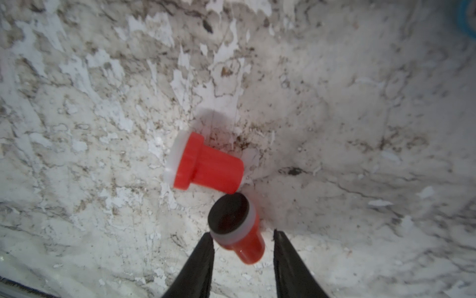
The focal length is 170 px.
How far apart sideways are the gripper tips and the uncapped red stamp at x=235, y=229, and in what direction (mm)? left 2
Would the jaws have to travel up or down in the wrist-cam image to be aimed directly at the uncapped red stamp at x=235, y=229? up
